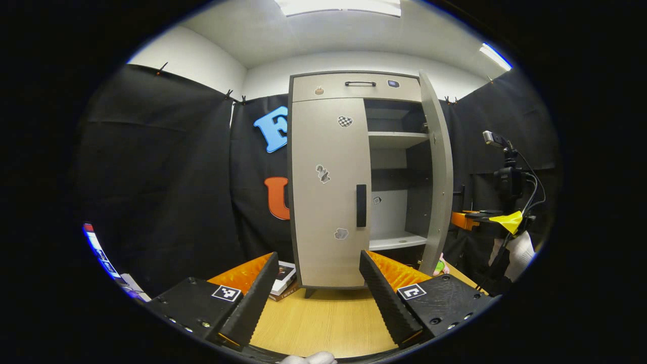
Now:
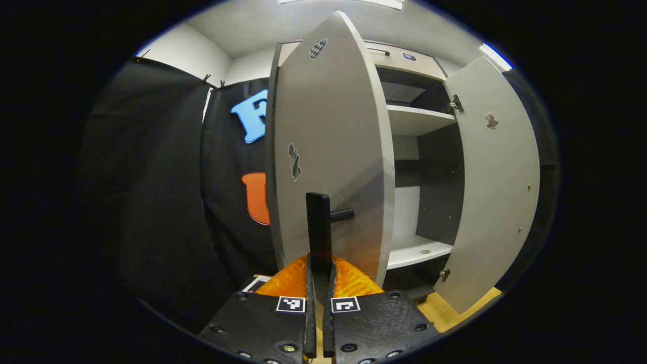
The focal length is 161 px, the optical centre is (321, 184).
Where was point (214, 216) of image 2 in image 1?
[240, 211]
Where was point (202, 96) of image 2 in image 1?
[228, 110]
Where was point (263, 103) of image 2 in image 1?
[280, 118]
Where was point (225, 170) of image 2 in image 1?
[251, 174]
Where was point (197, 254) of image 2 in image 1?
[224, 243]
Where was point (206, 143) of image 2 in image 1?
[234, 152]
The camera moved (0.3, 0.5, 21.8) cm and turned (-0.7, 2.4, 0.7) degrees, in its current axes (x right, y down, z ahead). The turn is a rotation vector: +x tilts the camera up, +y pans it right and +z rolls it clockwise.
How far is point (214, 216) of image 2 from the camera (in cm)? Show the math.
Match in image 1: (240, 211)
Lens distortion: too large to triangulate
Depth by eye ≈ 70.1 cm
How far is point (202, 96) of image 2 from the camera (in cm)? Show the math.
Match in image 1: (228, 110)
Lens distortion: too large to triangulate
Depth by eye ≈ 61.6 cm
